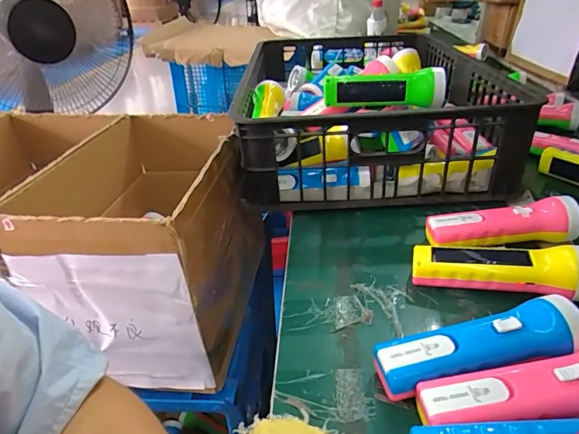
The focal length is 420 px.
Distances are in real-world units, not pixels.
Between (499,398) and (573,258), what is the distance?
180mm

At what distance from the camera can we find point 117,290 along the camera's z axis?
0.467m

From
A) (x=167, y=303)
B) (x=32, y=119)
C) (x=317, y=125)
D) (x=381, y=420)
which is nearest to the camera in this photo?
(x=381, y=420)

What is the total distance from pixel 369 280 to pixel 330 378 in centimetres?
13.4

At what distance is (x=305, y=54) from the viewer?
1.231 meters

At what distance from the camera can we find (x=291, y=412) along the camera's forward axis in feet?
1.071

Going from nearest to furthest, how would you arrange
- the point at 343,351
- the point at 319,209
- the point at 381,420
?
the point at 381,420 → the point at 343,351 → the point at 319,209

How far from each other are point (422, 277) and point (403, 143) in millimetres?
195

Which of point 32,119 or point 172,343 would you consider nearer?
point 172,343

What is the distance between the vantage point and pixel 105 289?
469 millimetres

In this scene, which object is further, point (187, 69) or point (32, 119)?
point (187, 69)

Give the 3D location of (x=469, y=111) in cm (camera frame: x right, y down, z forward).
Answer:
(21.9, -12.9, 50.7)

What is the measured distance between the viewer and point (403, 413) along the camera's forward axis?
1.037 feet

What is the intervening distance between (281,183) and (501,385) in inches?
14.60

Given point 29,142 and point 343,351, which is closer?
point 343,351

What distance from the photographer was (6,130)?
767 millimetres

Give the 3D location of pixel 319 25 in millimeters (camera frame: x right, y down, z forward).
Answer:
(103, -658, 1447)

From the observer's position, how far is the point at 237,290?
0.633 metres

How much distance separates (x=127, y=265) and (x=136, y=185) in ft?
1.285

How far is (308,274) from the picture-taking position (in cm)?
47.0

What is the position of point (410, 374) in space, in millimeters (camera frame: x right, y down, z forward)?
(92, 120, 316)

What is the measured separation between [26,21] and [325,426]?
0.918 m

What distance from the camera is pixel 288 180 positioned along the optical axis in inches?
22.64
